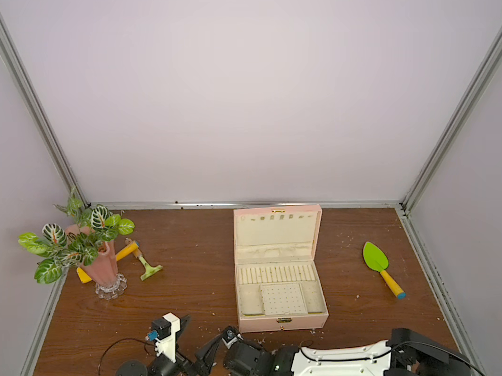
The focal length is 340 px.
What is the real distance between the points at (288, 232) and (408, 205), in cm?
59.8
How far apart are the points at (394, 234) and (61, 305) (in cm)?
108.6
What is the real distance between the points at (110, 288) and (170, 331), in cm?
40.5
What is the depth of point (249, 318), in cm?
86.2
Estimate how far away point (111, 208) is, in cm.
128.2
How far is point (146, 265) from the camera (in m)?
1.071
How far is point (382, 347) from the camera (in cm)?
49.6
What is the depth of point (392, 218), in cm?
120.7
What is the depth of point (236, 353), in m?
0.659
